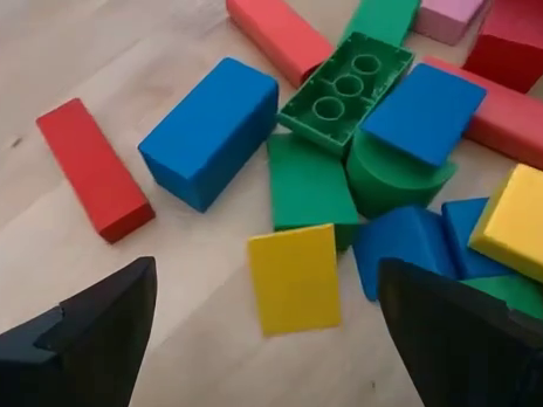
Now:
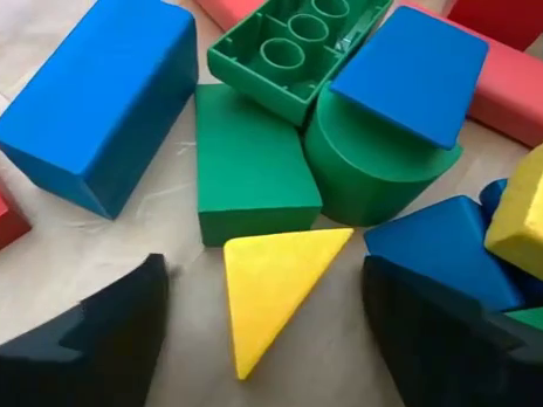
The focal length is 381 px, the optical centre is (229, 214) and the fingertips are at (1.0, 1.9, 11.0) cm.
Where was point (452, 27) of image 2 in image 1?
[458, 78]
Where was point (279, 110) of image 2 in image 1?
[327, 147]
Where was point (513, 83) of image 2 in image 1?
[509, 117]
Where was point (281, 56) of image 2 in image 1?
[327, 111]
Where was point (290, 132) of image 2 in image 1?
[335, 161]
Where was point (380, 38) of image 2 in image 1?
[400, 90]
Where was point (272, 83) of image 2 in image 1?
[319, 133]
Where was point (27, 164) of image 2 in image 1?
[158, 170]
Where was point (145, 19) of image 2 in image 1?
[242, 84]
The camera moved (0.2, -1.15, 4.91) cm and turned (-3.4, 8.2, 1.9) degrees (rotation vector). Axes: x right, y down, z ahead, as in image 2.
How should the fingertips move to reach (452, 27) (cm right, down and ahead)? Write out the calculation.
Match in image 1: (458, 78)
Lens distortion: small
Corrected for the turn = (458, 78) rotated by (3.4, -8.2, -1.9) degrees = (389, 56)
Shift in x = 389 − 452 = -63 px
Pixels from centre = 389 − 229 = 160 px
Depth = (focal length × move right − pixels from centre × move ahead) ÷ shift = (381 × 0.2 − 160 × 4.91) ÷ (-63) = (76.2 − 785.6) ÷ (-63) = -709.4 ÷ (-63) = 11.3 cm
Right of the camera = (x − centre x) × depth ÷ focal length = (452 − 229) × 11.3 ÷ 381 = 6.6 cm
Down from the camera = (y − centre y) × depth ÷ focal length = (27 − 214) × 11.3 ÷ 381 = -5.5 cm
From the fingertips = (right, down, depth) − fingertips = (6.6, -5.5, 11.3) − (1.0, 1.9, 11.0) = (5.6, -7.4, 0.3) cm
Between the fingers? no
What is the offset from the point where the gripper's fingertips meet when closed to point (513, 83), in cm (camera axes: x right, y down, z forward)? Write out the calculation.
Match in image 1: (509, 117)
Lens distortion: small
Corrected for the turn = (509, 117) rotated by (3.4, -8.2, -1.9) degrees = (433, 94)
Shift in x = 433 − 513 = -80 px
Pixels from centre = 433 − 229 = 204 px
Depth = (focal length × move right − pixels from centre × move ahead) ÷ shift = (381 × 0.2 − 204 × 4.91) ÷ (-80) = (76.2 − 1001.64) ÷ (-80) = -925.44 ÷ (-80) = 11.6 cm
Right of the camera ≈ 8.8 cm
Down from the camera ≈ -4.1 cm
From the fingertips = (right, down, depth) − fingertips = (8.8, -4.1, 11.6) − (1.0, 1.9, 11.0) = (7.8, -6.0, 0.6) cm
Between the fingers? no
